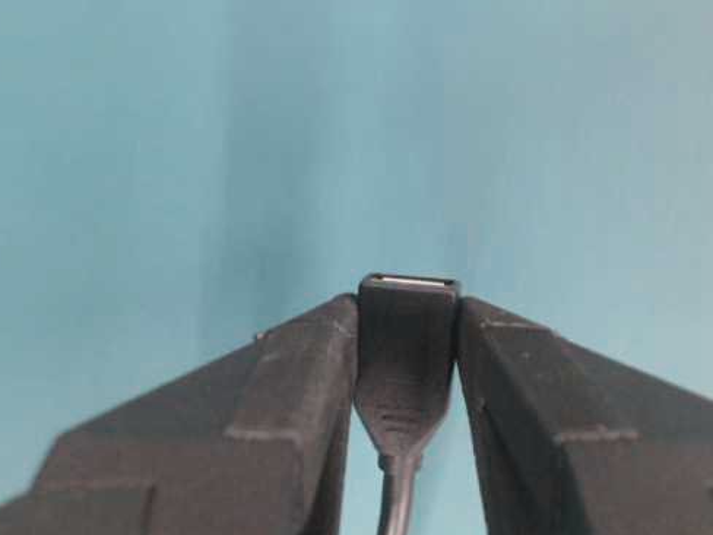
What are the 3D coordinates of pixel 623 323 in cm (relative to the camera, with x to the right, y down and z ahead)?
(6.2, 1.3, 21.5)

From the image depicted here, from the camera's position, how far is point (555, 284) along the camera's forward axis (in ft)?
0.702

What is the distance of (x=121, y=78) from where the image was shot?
0.211m

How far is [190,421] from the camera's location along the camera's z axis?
3.40 inches

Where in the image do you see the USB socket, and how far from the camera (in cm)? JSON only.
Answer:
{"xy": [406, 342], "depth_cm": 15.6}

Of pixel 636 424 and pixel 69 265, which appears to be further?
pixel 69 265

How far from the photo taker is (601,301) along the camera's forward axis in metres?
0.214

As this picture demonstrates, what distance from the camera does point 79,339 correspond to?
214 millimetres

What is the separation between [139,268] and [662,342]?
0.400 ft

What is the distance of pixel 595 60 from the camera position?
0.690 feet

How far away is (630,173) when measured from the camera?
21.2 centimetres

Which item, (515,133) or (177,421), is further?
(515,133)

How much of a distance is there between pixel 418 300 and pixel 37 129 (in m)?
0.108

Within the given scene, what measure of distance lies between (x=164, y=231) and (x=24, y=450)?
0.060 metres

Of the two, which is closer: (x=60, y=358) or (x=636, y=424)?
(x=636, y=424)

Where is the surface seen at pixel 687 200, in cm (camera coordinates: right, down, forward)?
(7.6, -1.5, 21.2)

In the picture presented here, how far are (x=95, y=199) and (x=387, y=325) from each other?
0.090 meters

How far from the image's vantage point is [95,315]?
0.214 m
